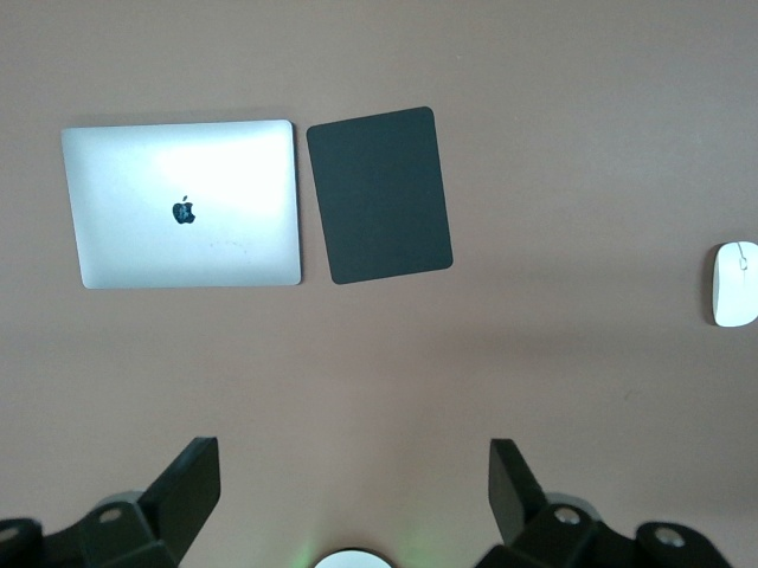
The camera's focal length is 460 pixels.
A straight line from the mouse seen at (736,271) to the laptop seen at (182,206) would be 717mm long.
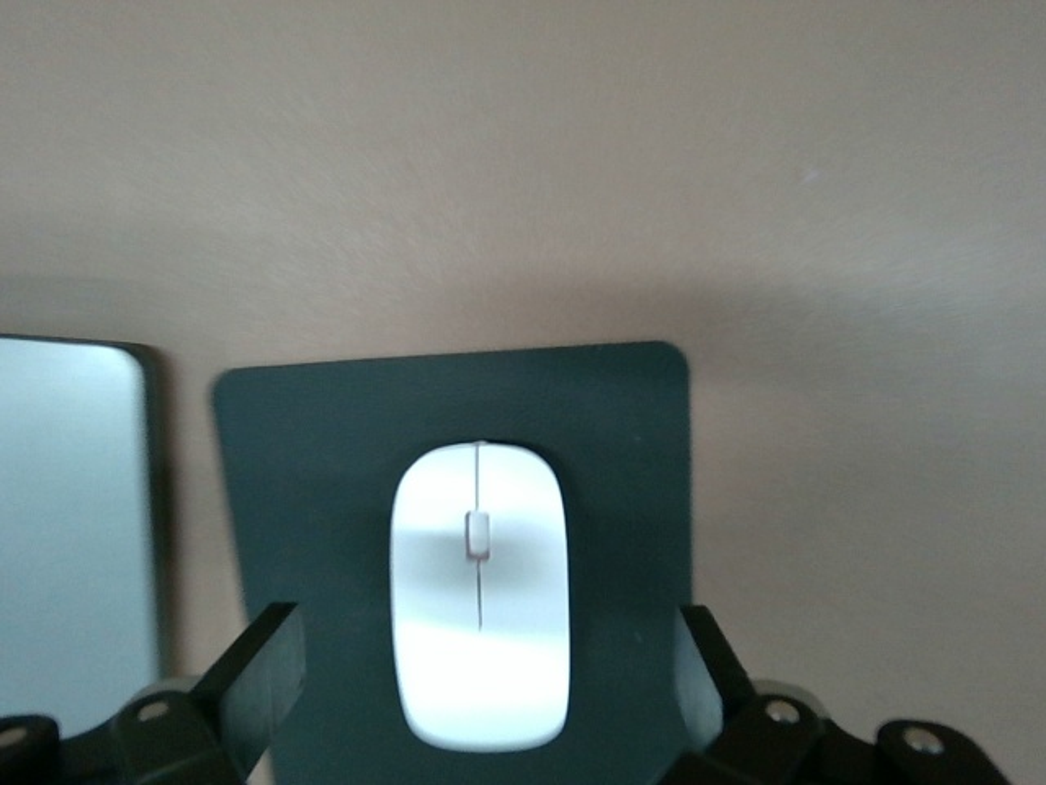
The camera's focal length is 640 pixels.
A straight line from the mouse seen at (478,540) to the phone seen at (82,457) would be 129mm long.
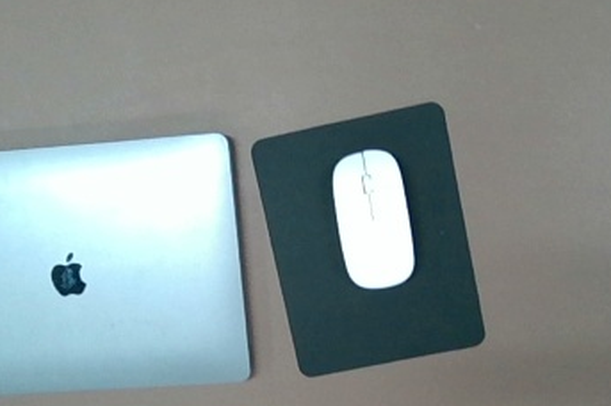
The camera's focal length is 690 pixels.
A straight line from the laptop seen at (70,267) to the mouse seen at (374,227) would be 265mm long.
